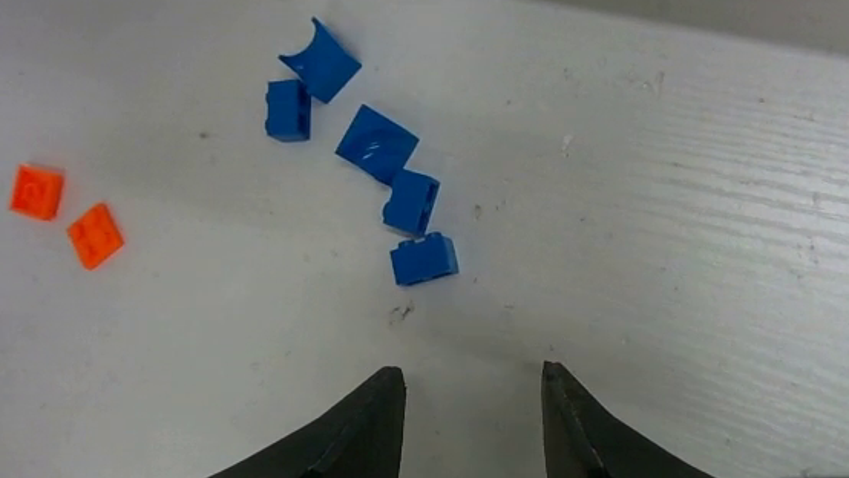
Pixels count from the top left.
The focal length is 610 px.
Query: If the tiny blue lego at <325, 66> and the orange lego at <97, 238> were packed into a tray keeping their left-to-right order from the photo, which end would the tiny blue lego at <325, 66> go in, right or left?
1. right 2. left
Result: 1. right
Query: Suppose a pointer is wrongly resting on the tiny blue lego at <325, 66> instead of the orange lego at <97, 238>. To fix it, should it slide right or left in the picture?
1. right 2. left
Result: 2. left
Query: Sorting the orange lego at <97, 238> and the tiny blue lego at <325, 66> by pixel row counted from the top, largest first, which ends up first in the list: the orange lego at <97, 238> or the tiny blue lego at <325, 66>?
1. the orange lego 2. the tiny blue lego
Result: 1. the orange lego
